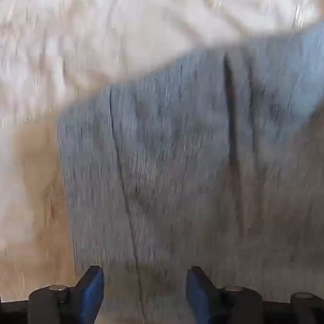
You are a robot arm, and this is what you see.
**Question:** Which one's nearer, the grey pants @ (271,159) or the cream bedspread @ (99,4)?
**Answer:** grey pants

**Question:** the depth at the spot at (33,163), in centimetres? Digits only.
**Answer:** 24.0

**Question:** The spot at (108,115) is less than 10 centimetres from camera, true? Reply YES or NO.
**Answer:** NO

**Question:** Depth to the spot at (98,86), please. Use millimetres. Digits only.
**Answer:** 249

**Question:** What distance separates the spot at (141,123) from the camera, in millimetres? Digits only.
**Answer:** 179

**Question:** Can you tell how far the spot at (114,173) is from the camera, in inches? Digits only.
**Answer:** 7.0

